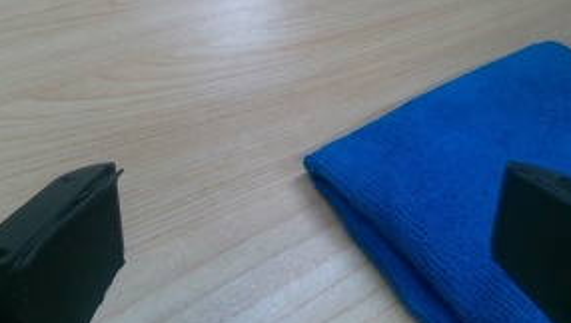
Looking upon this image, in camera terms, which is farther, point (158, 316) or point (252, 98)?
point (252, 98)

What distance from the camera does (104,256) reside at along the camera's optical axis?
84 mm

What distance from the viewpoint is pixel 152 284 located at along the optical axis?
0.145m

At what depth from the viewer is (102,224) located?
0.271 ft

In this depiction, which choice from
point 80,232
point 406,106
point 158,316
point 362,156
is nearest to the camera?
point 80,232

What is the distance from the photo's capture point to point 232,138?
0.186m

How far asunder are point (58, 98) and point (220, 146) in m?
0.074

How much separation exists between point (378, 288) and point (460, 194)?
4.6 centimetres

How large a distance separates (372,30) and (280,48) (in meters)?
0.058

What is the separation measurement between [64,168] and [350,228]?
112mm

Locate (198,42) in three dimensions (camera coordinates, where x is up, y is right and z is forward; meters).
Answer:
(0.060, -0.044, 0.217)

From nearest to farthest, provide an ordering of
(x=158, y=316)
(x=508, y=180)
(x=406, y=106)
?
(x=508, y=180) < (x=158, y=316) < (x=406, y=106)

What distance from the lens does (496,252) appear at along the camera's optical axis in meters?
0.099

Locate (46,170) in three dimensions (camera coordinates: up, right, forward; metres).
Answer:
(-0.003, -0.092, 0.162)

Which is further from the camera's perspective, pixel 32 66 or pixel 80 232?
pixel 32 66

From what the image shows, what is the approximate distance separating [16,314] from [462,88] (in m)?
0.191

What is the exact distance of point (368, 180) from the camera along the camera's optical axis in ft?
0.536

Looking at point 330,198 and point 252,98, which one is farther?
point 252,98

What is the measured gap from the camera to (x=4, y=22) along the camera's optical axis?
20.3 cm

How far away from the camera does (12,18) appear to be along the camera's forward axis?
8.08 inches

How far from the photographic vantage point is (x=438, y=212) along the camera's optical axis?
15.7 centimetres

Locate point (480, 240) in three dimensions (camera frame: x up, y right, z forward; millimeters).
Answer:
(-27, 66, 152)

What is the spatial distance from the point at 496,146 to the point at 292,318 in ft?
0.363
